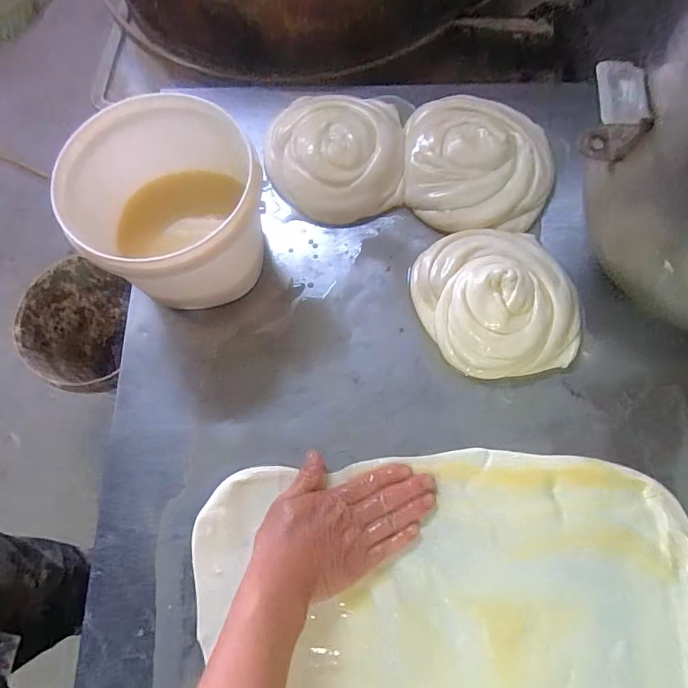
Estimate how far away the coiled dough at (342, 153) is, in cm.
59.9
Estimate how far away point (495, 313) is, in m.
0.50
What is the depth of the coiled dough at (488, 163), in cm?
59.5
